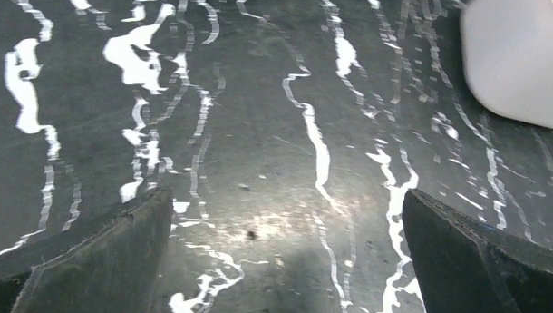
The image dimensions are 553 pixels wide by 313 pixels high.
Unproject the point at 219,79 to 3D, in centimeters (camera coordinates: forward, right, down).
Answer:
(22.2, -3.2, -4.3)

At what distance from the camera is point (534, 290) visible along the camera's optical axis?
0.069m

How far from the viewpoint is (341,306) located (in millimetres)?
195

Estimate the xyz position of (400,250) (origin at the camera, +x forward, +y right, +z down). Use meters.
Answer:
(0.212, 0.068, 0.052)

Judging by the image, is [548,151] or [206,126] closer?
[206,126]

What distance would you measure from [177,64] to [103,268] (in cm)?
14.5

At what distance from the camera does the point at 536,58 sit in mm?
207

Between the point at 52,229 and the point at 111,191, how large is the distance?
1.16 inches

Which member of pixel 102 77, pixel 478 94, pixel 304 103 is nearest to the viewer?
pixel 102 77

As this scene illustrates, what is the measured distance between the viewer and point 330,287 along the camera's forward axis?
0.648ft

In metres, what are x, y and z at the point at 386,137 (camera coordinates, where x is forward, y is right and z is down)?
(0.234, 0.067, -0.011)

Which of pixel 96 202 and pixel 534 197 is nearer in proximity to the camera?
pixel 96 202

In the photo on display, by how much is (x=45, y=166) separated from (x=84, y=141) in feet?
0.066

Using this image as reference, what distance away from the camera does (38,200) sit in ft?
0.595

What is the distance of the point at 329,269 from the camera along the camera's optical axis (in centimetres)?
20.0

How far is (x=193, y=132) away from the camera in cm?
20.8

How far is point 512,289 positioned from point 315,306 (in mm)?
129

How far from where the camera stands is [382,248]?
21.0 centimetres

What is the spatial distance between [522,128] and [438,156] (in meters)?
0.077

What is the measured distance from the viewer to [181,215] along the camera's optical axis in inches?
7.60

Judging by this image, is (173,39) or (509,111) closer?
(173,39)

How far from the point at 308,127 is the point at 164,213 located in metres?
0.107

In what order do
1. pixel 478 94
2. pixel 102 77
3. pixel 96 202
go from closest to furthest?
pixel 96 202, pixel 102 77, pixel 478 94
